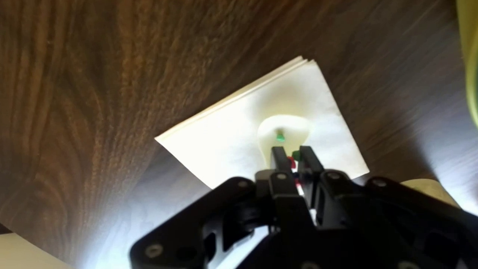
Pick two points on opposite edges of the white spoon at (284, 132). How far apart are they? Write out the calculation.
Physical size ≈ 4.2 cm
Edges: (260, 149), (306, 118)
Size in the image = √((306 − 260)² + (149 − 118)²) = 55 px
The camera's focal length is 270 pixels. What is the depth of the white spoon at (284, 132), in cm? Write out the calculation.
Depth = focal length × physical size / size in the image = 270 × 4.2 / 55 = 20.6 cm
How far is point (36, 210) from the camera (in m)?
0.272
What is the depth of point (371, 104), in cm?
18.6
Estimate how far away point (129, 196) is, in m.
0.257
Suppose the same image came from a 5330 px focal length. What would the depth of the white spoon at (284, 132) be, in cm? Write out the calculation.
Depth = focal length × physical size / size in the image = 5330 × 4.2 / 55 = 407.0 cm
